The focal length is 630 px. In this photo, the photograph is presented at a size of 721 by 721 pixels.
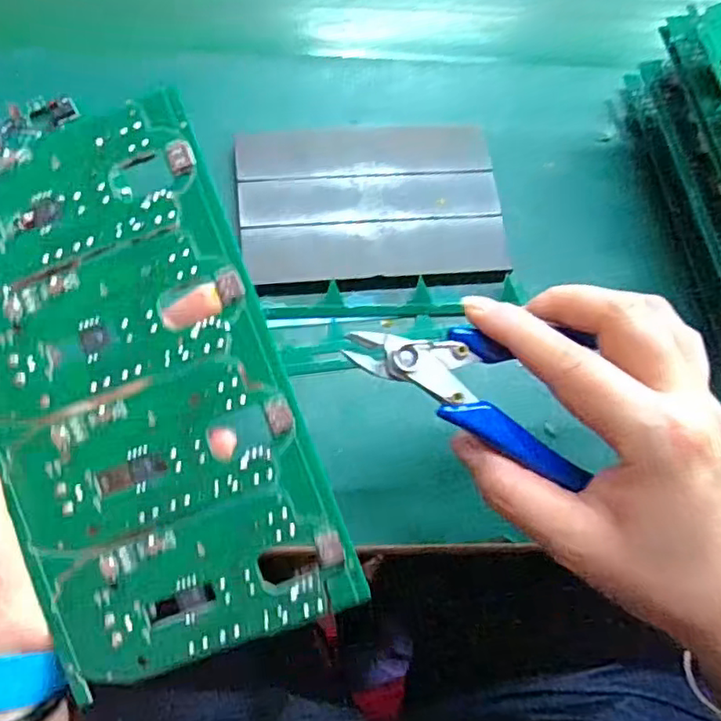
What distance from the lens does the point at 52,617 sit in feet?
0.699

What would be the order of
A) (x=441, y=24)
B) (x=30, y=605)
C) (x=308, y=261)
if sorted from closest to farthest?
(x=30, y=605) → (x=308, y=261) → (x=441, y=24)

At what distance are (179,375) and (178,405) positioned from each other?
0.010m

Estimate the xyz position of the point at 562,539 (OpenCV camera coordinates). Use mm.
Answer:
(71, 63, 229)

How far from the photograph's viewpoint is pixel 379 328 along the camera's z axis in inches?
13.43

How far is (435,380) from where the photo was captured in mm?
236

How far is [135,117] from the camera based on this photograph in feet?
0.701

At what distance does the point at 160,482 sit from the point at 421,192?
223mm

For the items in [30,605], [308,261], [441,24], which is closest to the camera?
[30,605]

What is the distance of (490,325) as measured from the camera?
0.237 m

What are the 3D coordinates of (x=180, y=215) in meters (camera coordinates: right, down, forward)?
(-0.063, -0.051, 0.215)

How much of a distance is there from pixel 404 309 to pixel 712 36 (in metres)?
0.209

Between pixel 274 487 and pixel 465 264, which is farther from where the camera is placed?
pixel 465 264

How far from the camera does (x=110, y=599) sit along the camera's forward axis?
0.704 feet

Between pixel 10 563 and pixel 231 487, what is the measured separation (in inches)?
3.12

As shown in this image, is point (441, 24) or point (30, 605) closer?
point (30, 605)

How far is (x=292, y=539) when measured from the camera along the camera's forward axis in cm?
21.7

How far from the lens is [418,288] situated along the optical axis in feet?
1.131

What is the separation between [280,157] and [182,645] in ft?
0.849

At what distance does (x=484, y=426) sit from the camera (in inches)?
9.31

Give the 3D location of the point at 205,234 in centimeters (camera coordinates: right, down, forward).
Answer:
(-5.4, -4.4, 21.5)

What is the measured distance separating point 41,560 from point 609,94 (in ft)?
1.326
